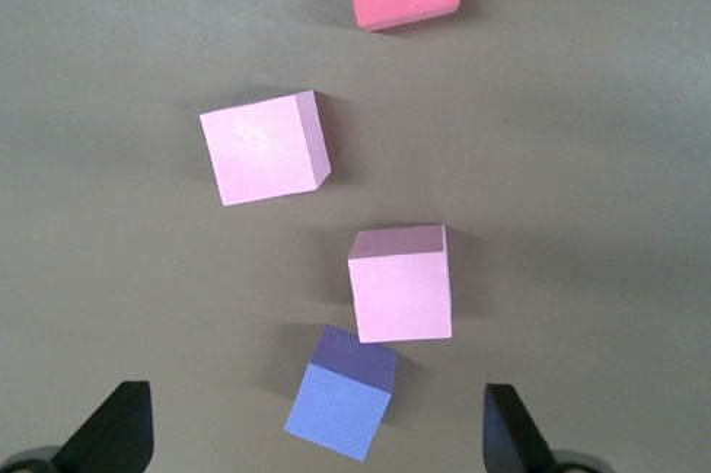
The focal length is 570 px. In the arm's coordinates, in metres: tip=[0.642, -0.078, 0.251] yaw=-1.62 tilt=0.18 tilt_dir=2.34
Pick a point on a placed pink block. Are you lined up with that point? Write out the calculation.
Placed pink block: at (398, 265)
Spot straight below the gripper: (380, 212)
Offset right in the picture ≈ 0.015 m
Offset up in the picture ≈ -0.021 m
Picture right, in the arm's axes = (cos(yaw), sin(yaw)) = (cos(-1.62), sin(-1.62)) = (-0.049, -0.999)
Picture up, in the arm's axes = (-sin(yaw), cos(yaw)) = (0.999, -0.049)
Move = offset right × picture right + offset up × picture up = 0.015 × (-0.049, -0.999) + (-0.021) × (0.999, -0.049) = (-0.022, -0.014) m
New position = tip + move = (0.642, -0.078) + (-0.022, -0.014) = (0.620, -0.092) m
Distance to move = √((-0.022)² + (-0.014)²) = 0.026 m
Lined up (within 0.02 m)? 0.026 ≥ 0.02, so no
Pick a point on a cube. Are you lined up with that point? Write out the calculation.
Cube: at (346, 389)
Spot straight below the gripper: (380, 212)
Offset right in the picture ≈ -0.021 m
Offset up in the picture ≈ -0.112 m
Picture right, in the arm's axes = (cos(yaw), sin(yaw)) = (cos(-1.62), sin(-1.62)) = (-0.049, -0.999)
Picture up, in the arm's axes = (-sin(yaw), cos(yaw)) = (0.999, -0.049)
Move = offset right × picture right + offset up × picture up = -0.021 × (-0.049, -0.999) + (-0.112) × (0.999, -0.049) = (-0.111, 0.026) m
New position = tip + move = (0.642, -0.078) + (-0.111, 0.026) = (0.531, -0.052) m
Distance to move = √((-0.111)² + 0.026²) = 0.114 m
Lined up (within 0.02 m)? 0.114 ≥ 0.02, so no
